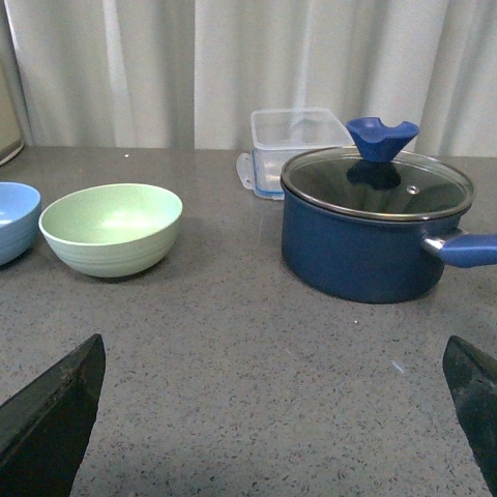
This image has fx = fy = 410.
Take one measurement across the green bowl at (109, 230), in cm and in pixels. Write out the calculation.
Actual size ≈ 12.3 cm
Edges: (40, 230), (178, 230)
Size in the image = 178 - 40 = 138 px
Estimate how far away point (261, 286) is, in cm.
37.6
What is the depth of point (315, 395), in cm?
27.0
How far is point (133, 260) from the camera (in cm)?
35.4
